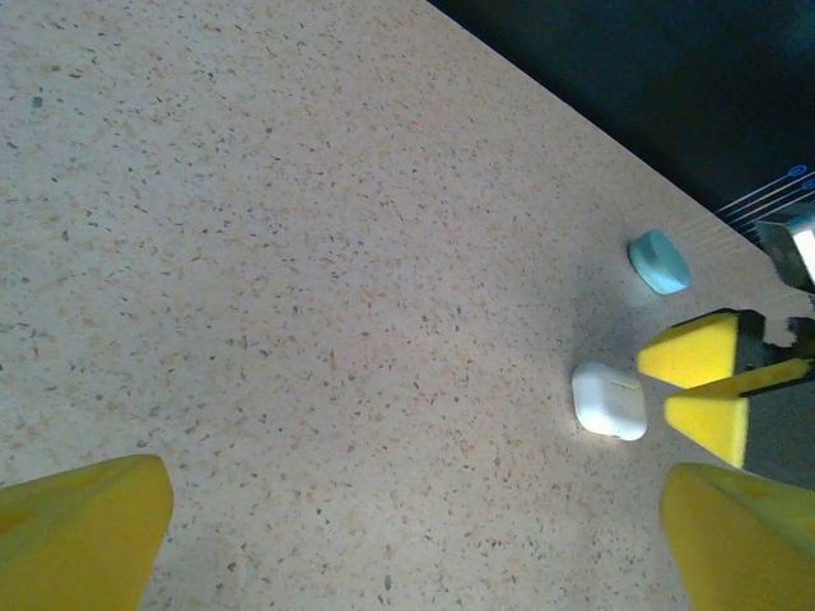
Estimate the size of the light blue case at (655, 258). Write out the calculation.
Physical span ≈ 5.7 cm
Opposite edges: (642, 235), (676, 292)
Apparent span = √((676 - 642)² + (292 - 235)²) = 66 px
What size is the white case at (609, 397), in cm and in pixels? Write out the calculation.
Physical span ≈ 4.3 cm
Opposite edges: (609, 367), (609, 435)
Apparent span = 435 - 367 = 68 px
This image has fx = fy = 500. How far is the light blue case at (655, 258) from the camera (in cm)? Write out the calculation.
Depth = focal length · physical span / apparent span = 500 · 5.7 / 66 = 43.2 cm
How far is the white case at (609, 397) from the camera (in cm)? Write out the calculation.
Depth = focal length · physical span / apparent span = 500 · 4.3 / 68 = 31.6 cm
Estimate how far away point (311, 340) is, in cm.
22.1
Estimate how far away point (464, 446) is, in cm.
24.8
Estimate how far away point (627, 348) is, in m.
0.373
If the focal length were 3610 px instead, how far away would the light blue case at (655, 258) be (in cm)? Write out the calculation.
Depth = focal length · physical span / apparent span = 3610 · 5.7 / 66 = 311.8 cm
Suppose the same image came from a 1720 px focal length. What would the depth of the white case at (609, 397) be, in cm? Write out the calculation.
Depth = focal length · physical span / apparent span = 1720 · 4.3 / 68 = 108.8 cm
